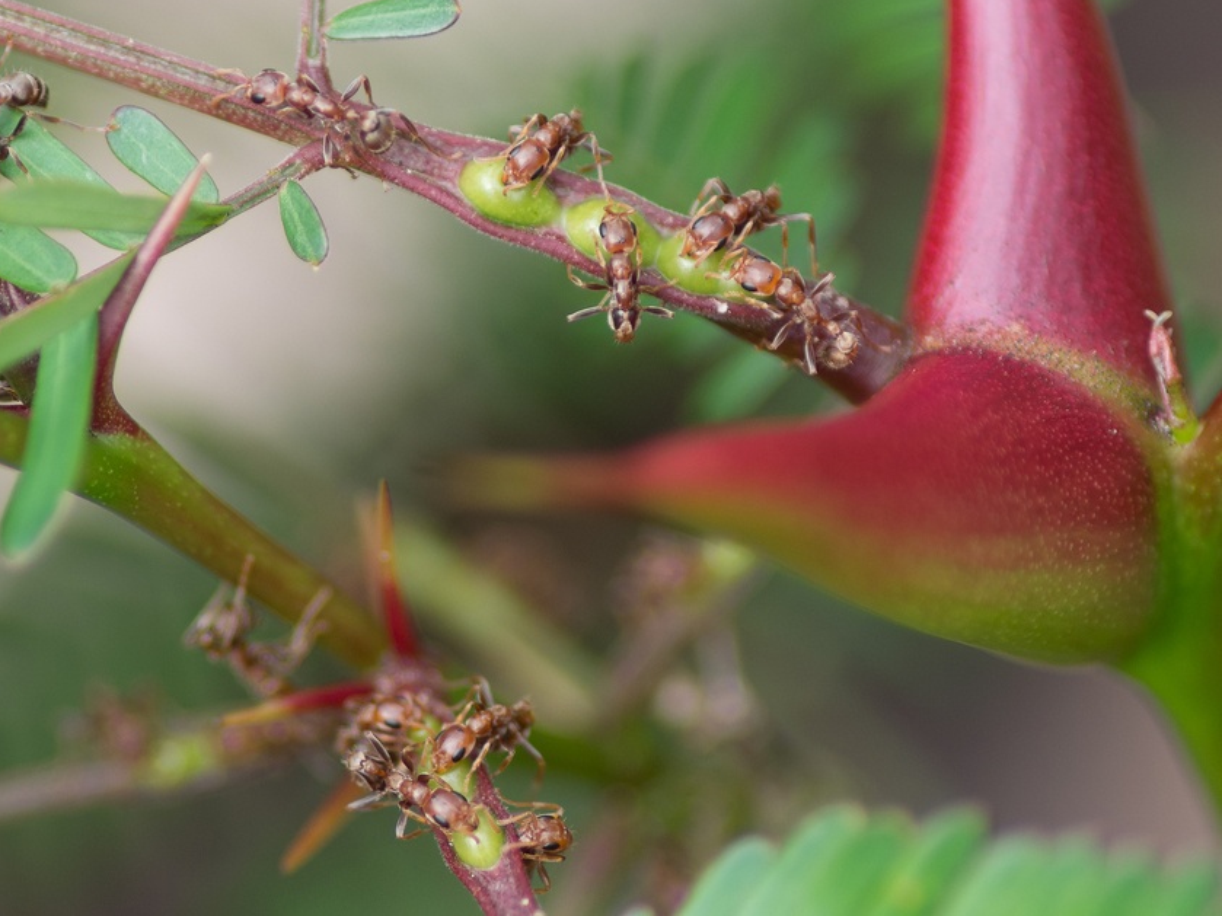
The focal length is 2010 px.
[INFO] the curved red thorn at pixel [913, 503]_width: 0.7cm
[INFO] the curved red thorn at pixel [913, 503] depth value: 5.4cm
[INFO] camera range to the ant on stem at pixel [618, 275]: 5.6cm
